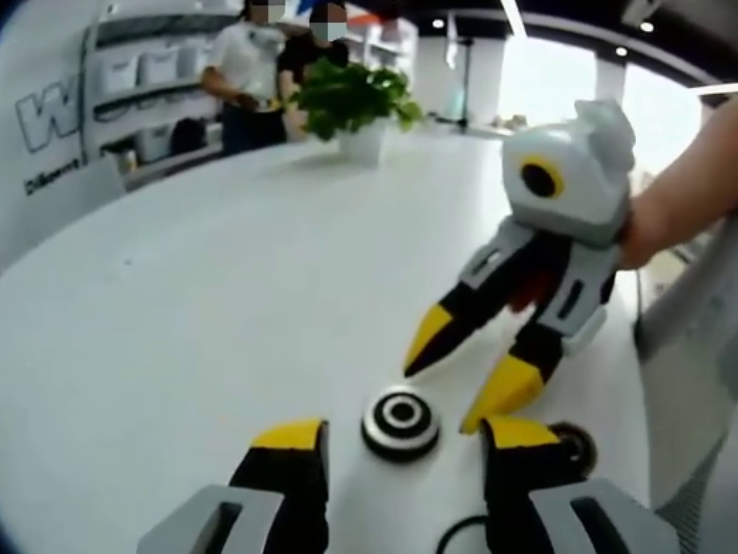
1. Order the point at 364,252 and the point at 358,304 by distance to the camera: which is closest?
point at 358,304
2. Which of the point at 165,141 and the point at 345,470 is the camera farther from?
point at 165,141
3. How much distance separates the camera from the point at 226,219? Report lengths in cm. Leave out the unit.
44
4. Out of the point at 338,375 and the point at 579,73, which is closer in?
point at 338,375
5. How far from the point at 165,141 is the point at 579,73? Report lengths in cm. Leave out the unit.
551
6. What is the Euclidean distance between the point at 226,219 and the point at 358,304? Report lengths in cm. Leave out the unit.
31
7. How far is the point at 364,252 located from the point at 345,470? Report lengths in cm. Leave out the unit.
24
